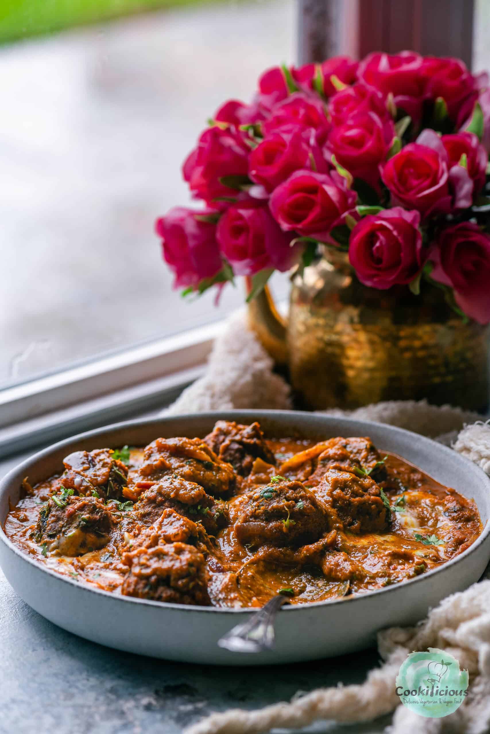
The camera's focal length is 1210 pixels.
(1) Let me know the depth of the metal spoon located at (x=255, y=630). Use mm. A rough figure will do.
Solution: 538 mm.
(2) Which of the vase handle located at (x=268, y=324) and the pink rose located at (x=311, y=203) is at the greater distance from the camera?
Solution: The vase handle.
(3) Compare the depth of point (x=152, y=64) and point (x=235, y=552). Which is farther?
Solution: Point (x=152, y=64).
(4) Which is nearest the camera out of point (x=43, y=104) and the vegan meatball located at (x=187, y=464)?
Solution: The vegan meatball located at (x=187, y=464).
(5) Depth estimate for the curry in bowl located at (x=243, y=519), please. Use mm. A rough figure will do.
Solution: 620 mm.
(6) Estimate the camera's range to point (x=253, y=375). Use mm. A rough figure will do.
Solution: 853 mm.
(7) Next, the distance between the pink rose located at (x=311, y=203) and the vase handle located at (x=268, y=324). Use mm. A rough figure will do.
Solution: 165 mm.
